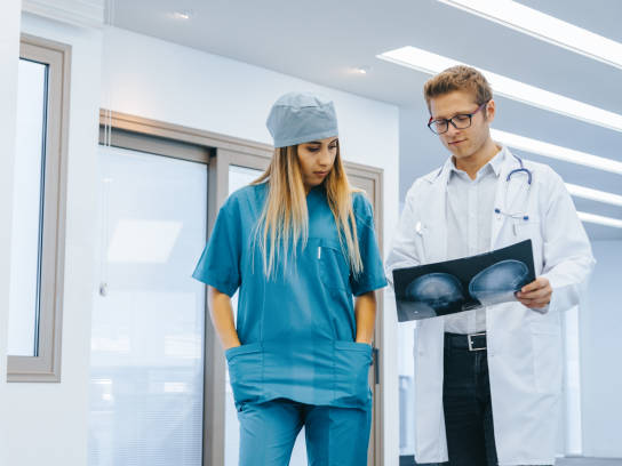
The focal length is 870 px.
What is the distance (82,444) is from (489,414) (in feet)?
7.47

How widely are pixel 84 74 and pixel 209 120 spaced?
1115 millimetres

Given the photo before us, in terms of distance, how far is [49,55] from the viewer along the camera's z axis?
368cm

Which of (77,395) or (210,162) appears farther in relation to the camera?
(210,162)

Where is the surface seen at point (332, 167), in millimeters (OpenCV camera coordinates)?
(46, -143, 1895)

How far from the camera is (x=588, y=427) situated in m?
10.7

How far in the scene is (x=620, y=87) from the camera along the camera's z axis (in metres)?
5.41

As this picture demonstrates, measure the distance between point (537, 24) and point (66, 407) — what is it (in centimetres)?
298

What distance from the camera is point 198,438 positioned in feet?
15.4

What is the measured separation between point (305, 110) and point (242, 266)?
0.36 metres

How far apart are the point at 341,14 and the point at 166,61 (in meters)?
0.98

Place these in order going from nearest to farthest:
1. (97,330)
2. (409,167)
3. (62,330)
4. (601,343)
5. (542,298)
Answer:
(542,298), (62,330), (97,330), (409,167), (601,343)

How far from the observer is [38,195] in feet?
11.9

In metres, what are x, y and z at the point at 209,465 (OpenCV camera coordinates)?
(-0.54, 1.24, 4.64)

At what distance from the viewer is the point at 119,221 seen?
448 centimetres

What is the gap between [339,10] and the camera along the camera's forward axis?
4247 millimetres

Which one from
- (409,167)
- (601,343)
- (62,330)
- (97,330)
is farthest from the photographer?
(601,343)

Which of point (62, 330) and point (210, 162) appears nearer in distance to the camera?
point (62, 330)

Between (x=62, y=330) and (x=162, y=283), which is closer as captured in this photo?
(x=62, y=330)

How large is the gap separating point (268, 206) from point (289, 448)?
1.66ft

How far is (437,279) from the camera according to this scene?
180cm

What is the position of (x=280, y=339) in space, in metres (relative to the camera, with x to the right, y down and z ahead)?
(-0.06, 0.22, 1.78)

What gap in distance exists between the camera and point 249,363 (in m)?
1.78
